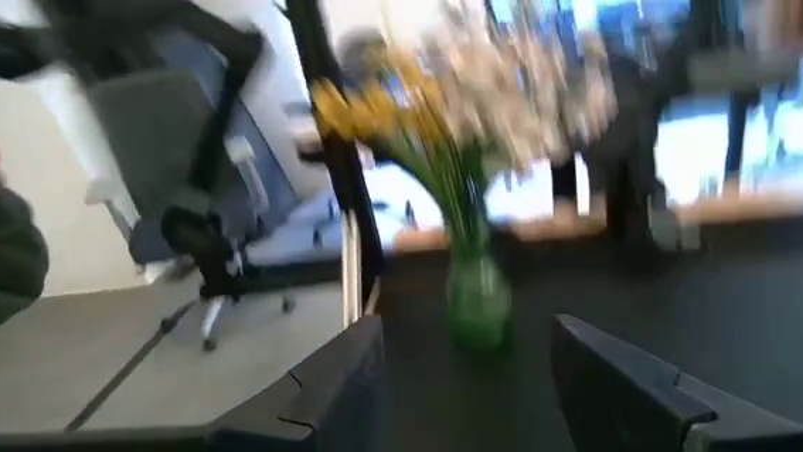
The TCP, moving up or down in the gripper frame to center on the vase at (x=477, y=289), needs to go 14.7 centimeters down.
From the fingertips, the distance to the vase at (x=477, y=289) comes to 37.2 centimeters.
